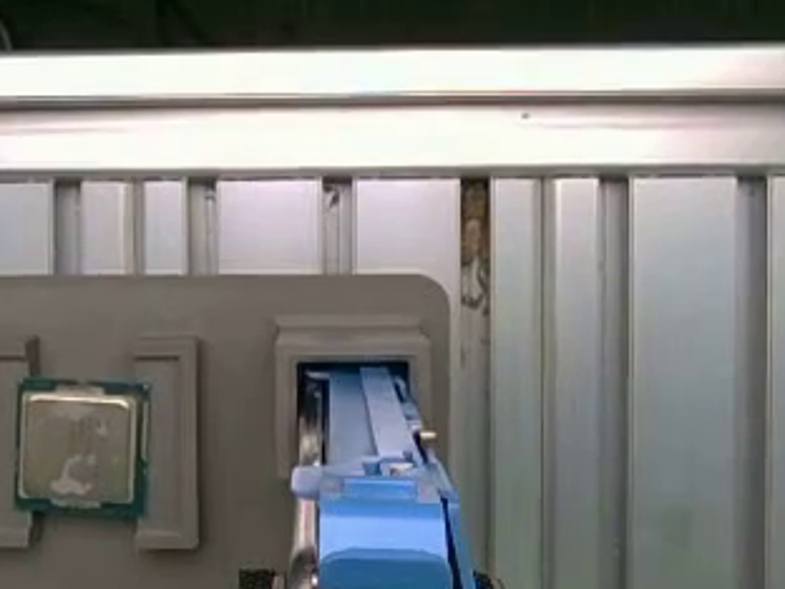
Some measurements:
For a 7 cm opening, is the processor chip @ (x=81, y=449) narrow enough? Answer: Yes
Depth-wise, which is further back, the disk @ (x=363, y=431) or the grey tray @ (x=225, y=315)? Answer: grey tray
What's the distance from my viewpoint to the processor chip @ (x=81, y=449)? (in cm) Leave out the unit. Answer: 27.4
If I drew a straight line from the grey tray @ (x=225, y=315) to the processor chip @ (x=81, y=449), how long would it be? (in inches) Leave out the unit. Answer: 2.1
